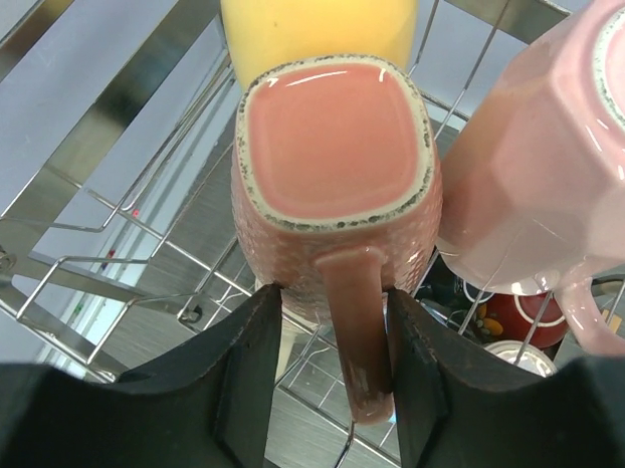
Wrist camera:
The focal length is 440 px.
> If y counts upward from the bottom of the image, does max(y of the yellow mug located at column 278, row 30, y of the pink mug located at column 607, row 155) equal the y of the yellow mug located at column 278, row 30?
A) no
B) yes
B
> Putting the pink mug located at column 607, row 155 and the yellow mug located at column 278, row 30 in a lunchbox without changing their sideways order in the image, on which side does the pink mug located at column 607, row 155 end up: left or right?
A) left
B) right
B
> Is pulling the pink mug located at column 607, row 155 to the right in the photo a way to move it away from the yellow mug located at column 278, row 30?
A) no
B) yes
B
